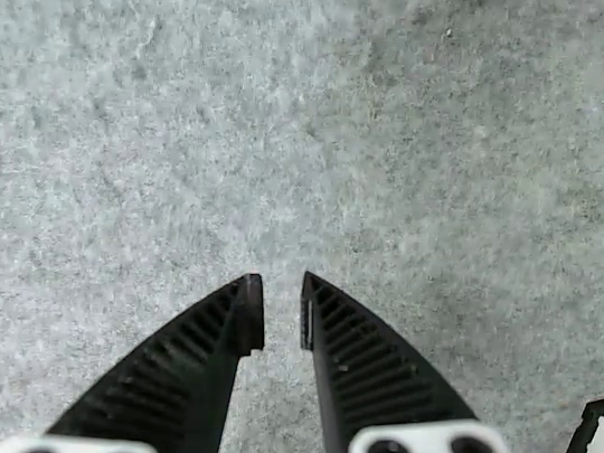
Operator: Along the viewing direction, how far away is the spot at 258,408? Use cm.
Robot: 25.4
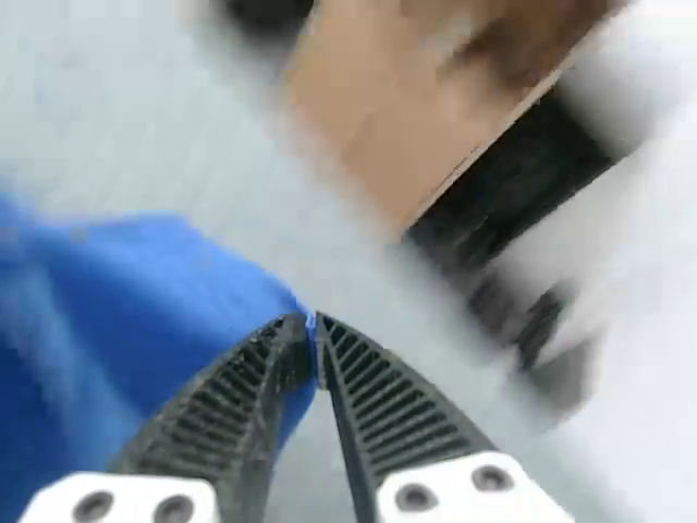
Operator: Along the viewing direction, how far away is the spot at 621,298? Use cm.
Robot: 115.0
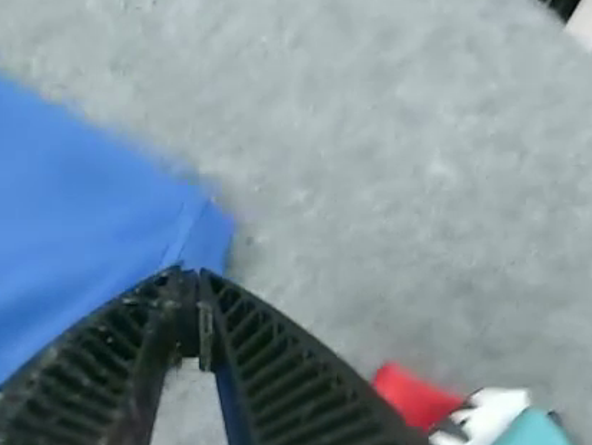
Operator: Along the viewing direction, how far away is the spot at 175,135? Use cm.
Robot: 27.6
